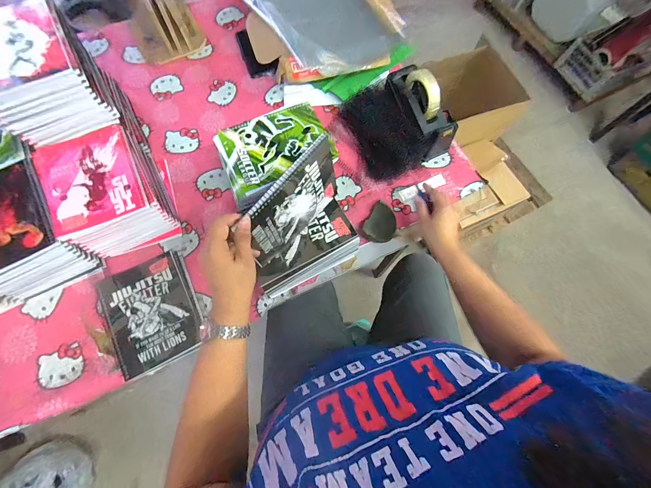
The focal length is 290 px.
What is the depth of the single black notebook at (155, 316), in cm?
55.3
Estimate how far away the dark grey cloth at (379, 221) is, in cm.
62.3
